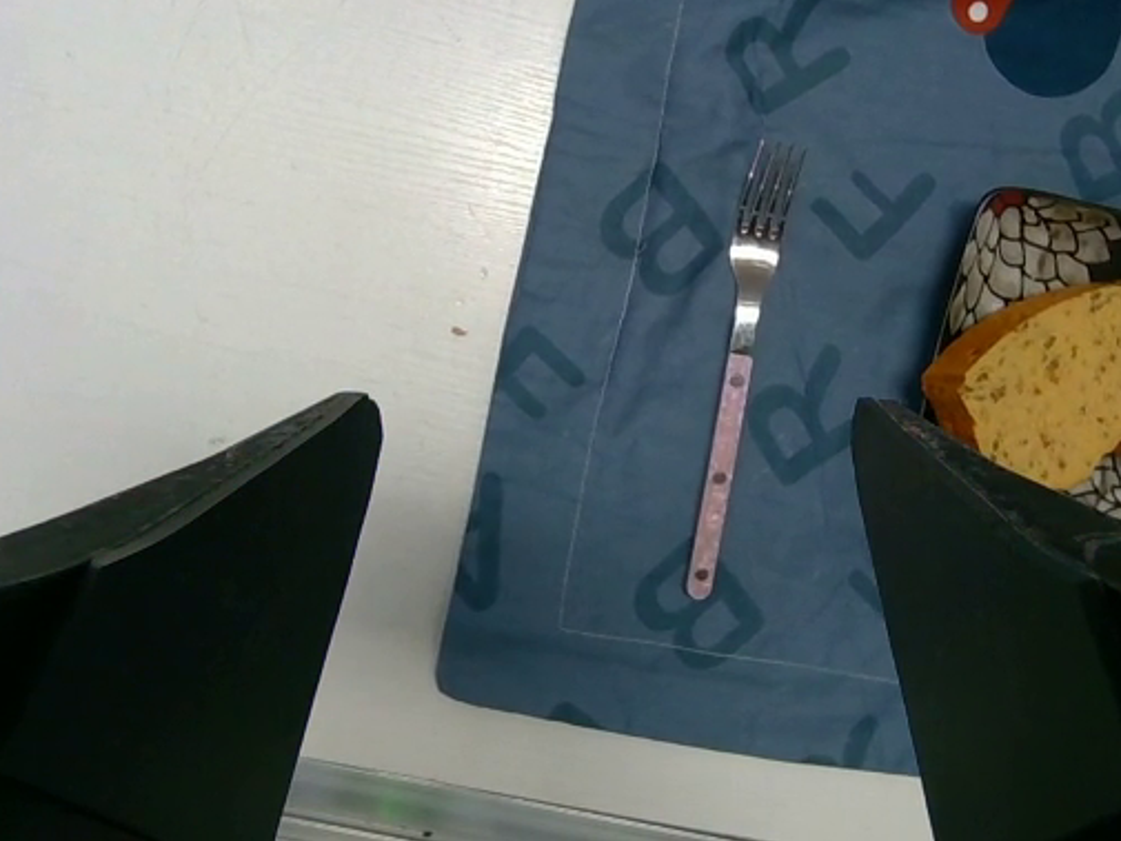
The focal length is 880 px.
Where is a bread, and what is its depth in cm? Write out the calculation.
Pixel: (1046, 387)
Edge pixels: (1012, 306), (1097, 462)
Size in the image = √((1097 − 1012)² + (462 − 306)²) = 178 px
True size ≈ 8.2 cm
Distance = focal length × true size ÷ size in the image = 880 × 8.2 ÷ 178 = 40.5 cm
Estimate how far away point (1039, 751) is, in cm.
8.0
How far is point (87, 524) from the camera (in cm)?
8.9
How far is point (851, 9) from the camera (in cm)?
41.4
